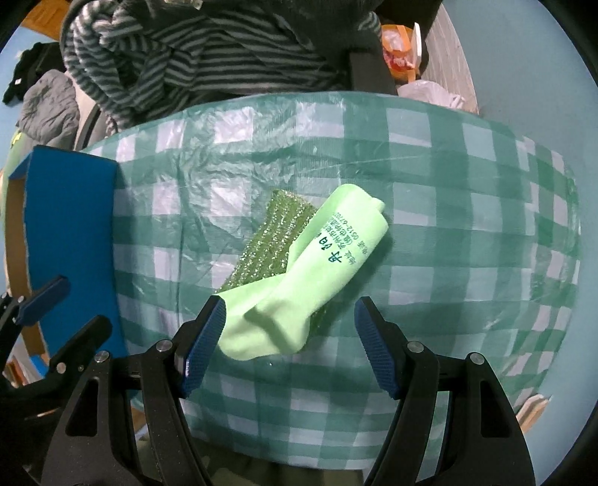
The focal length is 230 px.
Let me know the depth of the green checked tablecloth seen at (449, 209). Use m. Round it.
Its depth is about 0.14 metres.
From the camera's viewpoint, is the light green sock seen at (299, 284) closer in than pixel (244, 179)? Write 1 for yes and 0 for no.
1
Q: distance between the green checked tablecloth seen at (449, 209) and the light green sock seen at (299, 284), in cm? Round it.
Estimated: 12 centimetres.
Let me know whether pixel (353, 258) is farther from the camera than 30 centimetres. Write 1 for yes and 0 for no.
0
